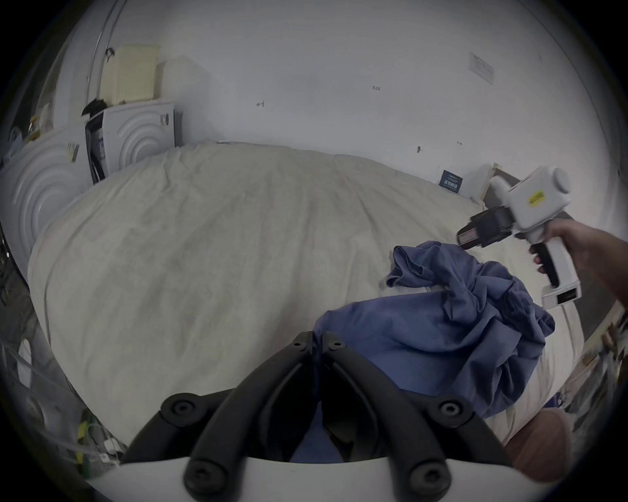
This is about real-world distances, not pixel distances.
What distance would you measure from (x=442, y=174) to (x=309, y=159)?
2.964 ft

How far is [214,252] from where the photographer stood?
0.700 ft

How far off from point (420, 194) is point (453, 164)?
69.2cm

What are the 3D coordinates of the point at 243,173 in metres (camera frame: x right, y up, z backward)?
(-0.188, 0.208, -0.444)

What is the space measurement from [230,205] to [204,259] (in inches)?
5.47

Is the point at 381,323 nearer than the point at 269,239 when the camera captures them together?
Yes

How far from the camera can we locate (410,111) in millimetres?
771

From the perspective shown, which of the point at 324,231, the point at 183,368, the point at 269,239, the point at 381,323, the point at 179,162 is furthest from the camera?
the point at 179,162

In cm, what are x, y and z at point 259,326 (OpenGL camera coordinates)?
(-5.0, -6.8, -15.5)

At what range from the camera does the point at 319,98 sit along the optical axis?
2.638 feet

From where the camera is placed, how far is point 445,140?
0.825 metres

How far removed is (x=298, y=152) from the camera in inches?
31.49

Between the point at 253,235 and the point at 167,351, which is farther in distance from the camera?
the point at 253,235

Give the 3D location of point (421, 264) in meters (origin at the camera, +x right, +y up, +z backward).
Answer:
(0.146, -0.018, -0.226)

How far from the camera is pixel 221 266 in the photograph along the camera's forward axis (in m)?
0.199

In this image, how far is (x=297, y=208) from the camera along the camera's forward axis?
1.064 feet

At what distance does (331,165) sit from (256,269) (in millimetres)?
580

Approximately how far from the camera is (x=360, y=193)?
1.446ft

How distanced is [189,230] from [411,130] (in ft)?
3.863

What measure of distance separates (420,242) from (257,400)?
13.81 inches

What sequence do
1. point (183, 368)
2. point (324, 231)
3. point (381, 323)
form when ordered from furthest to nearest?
point (324, 231)
point (381, 323)
point (183, 368)

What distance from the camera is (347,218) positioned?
32.6 centimetres

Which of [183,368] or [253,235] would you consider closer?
[183,368]
